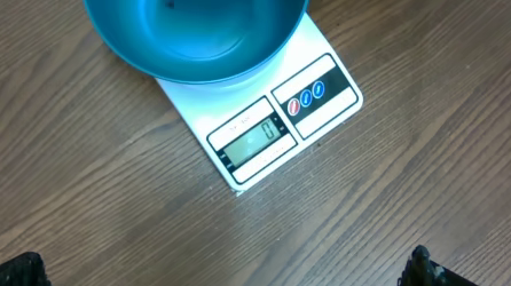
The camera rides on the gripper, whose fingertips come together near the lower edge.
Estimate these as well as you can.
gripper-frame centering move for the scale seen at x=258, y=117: 26 millimeters to the right, 58 millimeters down.
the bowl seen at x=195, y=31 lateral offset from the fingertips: 32 millimeters to the left.
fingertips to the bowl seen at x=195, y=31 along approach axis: 280 millimeters.
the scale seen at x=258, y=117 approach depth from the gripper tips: 247 millimeters.
